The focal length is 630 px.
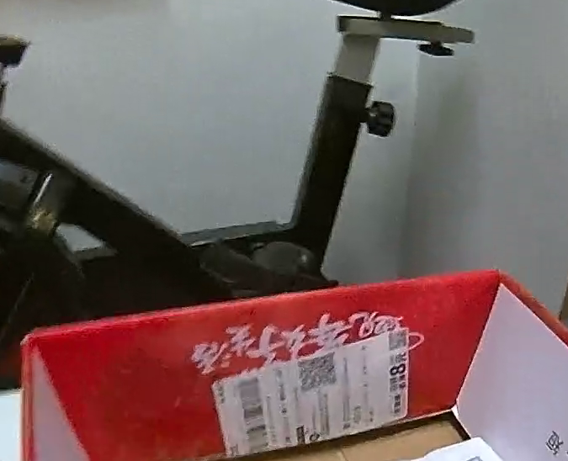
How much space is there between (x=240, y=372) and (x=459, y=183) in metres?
0.81

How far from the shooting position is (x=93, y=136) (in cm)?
107.7

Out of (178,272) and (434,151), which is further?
(434,151)

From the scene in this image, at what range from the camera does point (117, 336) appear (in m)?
0.33

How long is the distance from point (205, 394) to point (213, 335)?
41mm

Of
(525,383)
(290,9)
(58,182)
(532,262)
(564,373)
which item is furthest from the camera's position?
(290,9)

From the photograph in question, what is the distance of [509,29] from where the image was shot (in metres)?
0.88

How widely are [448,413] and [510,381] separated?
0.08 metres

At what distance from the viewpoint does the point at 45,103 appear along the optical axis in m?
1.03

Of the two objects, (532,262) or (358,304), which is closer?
(358,304)

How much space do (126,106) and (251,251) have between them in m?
0.38

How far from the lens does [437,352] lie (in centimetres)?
40.8

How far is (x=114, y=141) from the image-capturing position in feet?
3.57

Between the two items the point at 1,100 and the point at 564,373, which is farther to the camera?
the point at 1,100

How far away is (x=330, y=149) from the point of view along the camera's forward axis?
90.5 centimetres

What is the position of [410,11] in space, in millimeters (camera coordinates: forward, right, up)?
(805, 173, 300)

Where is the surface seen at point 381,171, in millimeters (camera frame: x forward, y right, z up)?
(1266, 198, 123)

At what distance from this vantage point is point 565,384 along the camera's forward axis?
1.114 feet

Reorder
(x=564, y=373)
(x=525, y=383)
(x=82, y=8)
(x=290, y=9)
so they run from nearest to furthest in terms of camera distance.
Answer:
(x=564, y=373), (x=525, y=383), (x=82, y=8), (x=290, y=9)

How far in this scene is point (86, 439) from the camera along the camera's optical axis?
1.143 ft

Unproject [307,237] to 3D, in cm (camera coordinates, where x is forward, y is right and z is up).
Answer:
(95.7, 3.6, -1.0)

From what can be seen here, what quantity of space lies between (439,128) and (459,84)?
4.37 inches

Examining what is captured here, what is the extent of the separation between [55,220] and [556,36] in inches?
28.64
